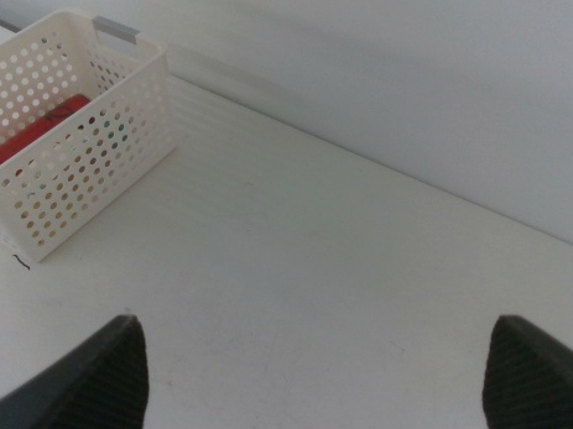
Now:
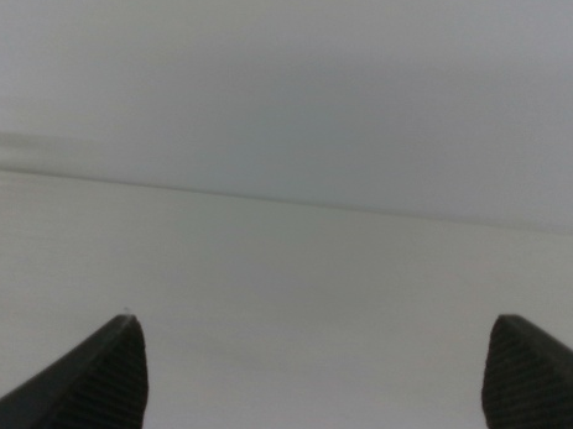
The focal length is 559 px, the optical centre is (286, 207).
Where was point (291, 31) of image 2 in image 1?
[567, 76]
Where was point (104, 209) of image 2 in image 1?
[316, 181]
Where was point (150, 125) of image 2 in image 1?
[378, 112]
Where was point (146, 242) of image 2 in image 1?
[351, 230]
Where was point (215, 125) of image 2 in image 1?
[445, 132]
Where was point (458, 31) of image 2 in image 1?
out of view
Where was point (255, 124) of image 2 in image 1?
[488, 144]
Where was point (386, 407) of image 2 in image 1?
out of view
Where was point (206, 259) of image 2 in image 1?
[404, 266]
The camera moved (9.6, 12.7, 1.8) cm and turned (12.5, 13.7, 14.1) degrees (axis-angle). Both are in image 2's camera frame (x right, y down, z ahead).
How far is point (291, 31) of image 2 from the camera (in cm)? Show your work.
In image 1: (567, 76)
Lens distortion: small
Corrected for the turn = (567, 76) rotated by (-12.5, -13.7, -14.1) degrees = (388, 163)
Parallax in y = 163 - 31 = 132 px
Pixels from centre = 163 - 207 = -44 px
Depth = (focal length * move down - pixels from centre * move ahead) / parallax = (559 * 12.7 - (-44) * 1.8) / 132 = (7099.3 - (-79.2)) / 132 = 7178.5 / 132 = 54.4 cm
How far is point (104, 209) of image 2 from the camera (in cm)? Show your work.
In image 1: (316, 181)
Lens distortion: small
Corrected for the turn = (316, 181) rotated by (-12.5, -13.7, -14.1) degrees = (189, 314)
Parallax in y = 314 - 209 = 105 px
Pixels from centre = 314 - 207 = 107 px
Depth = (focal length * move down - pixels from centre * move ahead) / parallax = (559 * 12.7 - 107 * 1.8) / 105 = (7099.3 - 192.6) / 105 = 6906.7 / 105 = 65.8 cm
